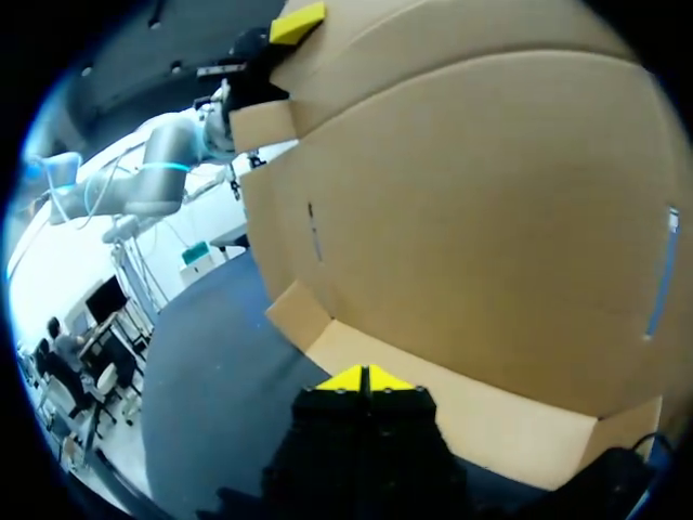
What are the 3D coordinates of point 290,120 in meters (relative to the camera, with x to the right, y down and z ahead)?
(-0.052, -0.113, 0.128)

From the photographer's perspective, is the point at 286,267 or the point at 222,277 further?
the point at 222,277

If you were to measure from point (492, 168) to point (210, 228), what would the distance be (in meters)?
2.85

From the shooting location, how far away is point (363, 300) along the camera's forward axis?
0.15 metres

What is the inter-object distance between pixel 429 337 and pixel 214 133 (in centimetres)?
34.0

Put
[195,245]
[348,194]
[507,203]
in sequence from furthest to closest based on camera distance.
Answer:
[195,245]
[348,194]
[507,203]

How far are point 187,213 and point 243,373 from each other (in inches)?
109.89

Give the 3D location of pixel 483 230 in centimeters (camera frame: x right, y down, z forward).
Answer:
(4.4, -1.7, 7.3)

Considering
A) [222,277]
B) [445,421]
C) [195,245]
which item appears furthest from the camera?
[195,245]

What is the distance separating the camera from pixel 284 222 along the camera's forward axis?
0.584 feet

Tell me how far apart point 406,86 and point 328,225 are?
96mm

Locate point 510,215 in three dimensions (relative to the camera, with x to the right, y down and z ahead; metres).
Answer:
(0.049, -0.021, 0.062)

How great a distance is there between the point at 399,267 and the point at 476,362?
2.55 inches

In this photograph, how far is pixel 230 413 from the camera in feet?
0.39

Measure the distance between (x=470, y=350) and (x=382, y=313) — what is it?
0.06 meters

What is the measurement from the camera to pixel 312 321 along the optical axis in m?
0.18

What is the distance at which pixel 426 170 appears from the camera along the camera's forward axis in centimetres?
8.0

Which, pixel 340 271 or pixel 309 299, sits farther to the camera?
pixel 309 299

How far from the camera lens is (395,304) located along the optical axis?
0.13m

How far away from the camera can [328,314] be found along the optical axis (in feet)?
0.62

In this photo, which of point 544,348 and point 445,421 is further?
point 445,421

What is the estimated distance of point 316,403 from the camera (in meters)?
0.07

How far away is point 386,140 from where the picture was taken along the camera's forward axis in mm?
86
